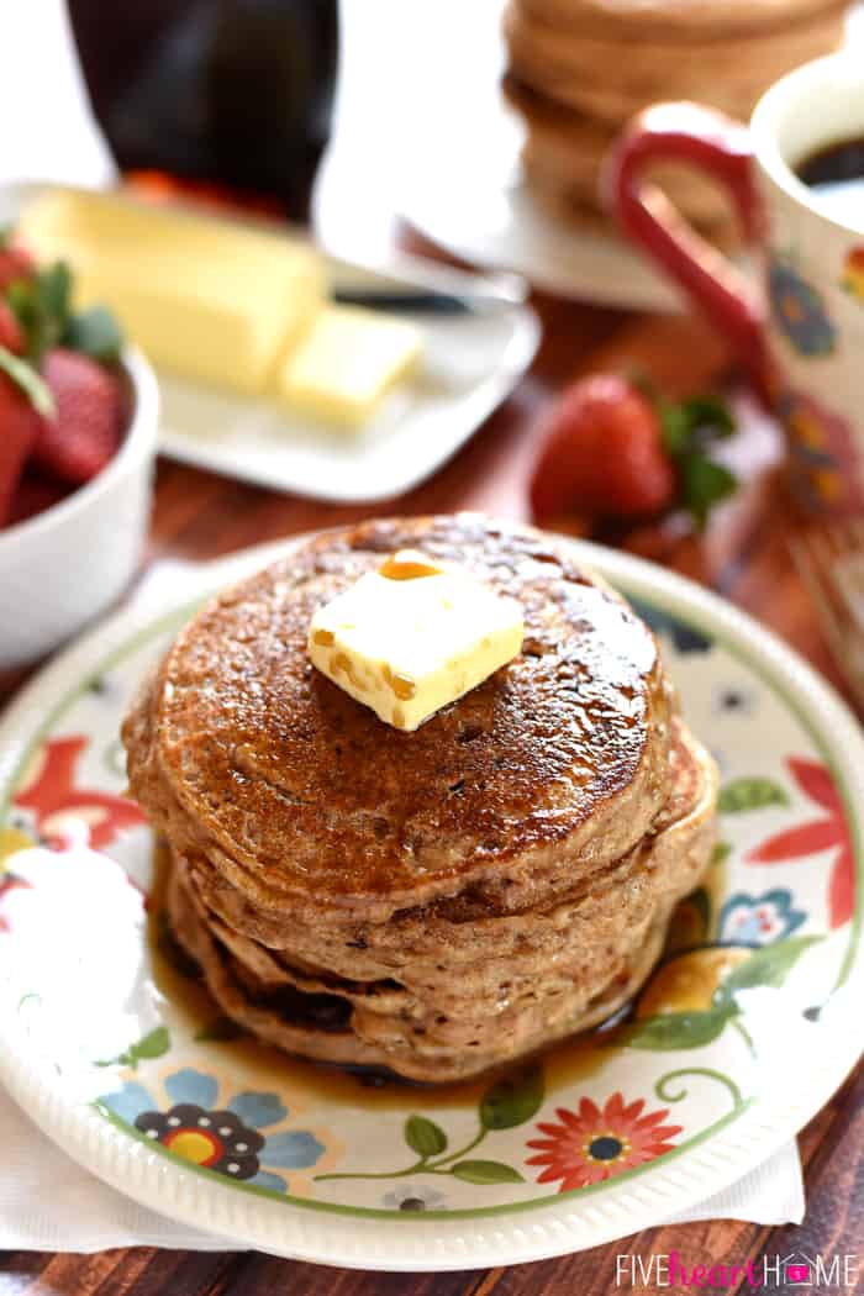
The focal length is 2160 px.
Measured across, the mug handle comes to 3 centimetres.
The melting butter square near (415, 637) measures 3 centimetres across.
Measured across, the strawberry near (602, 454) comes to 3 centimetres.
Based on the photo, the length of the pancake near (388, 783) is estimated at 10 centimetres.
The actual length of the mug handle is close to 8 centimetres.
